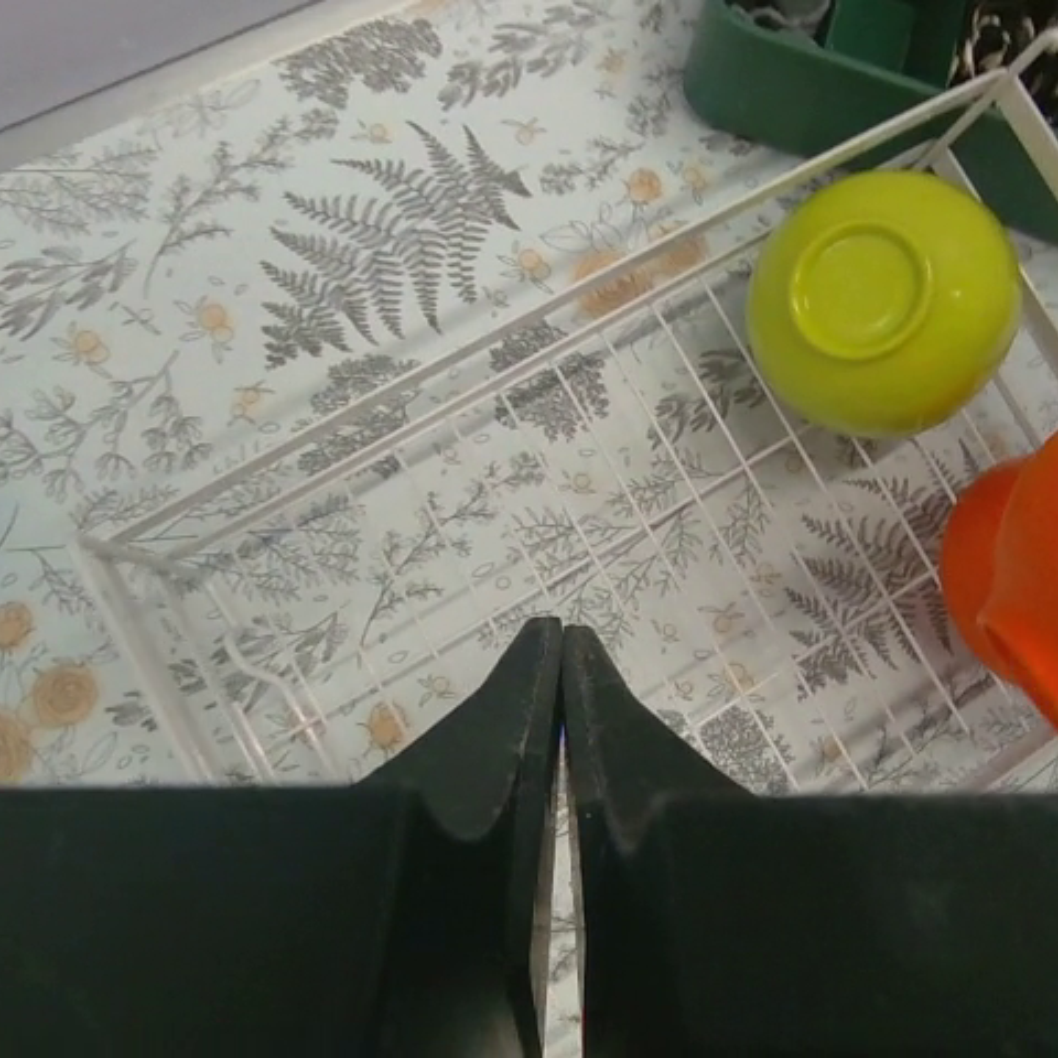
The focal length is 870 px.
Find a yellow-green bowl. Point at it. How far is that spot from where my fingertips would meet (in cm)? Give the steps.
Where the fingertips would meet: at (561, 641), depth ≈ 14.9 cm
Yellow-green bowl: at (882, 292), depth ≈ 31.8 cm
Forward = object depth − fingertip depth = 31.8 − 14.9 = 16.9 cm
Right of the fingertips ≈ 11.7 cm
Down from the fingertips ≈ -10.8 cm
Total distance = √(forward² + right² + down²) = √(16.9² + 11.7² + (-10.8)²) = 23.2 cm
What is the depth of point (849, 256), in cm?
32.1
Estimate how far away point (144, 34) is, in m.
0.417
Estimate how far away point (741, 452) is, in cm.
43.0
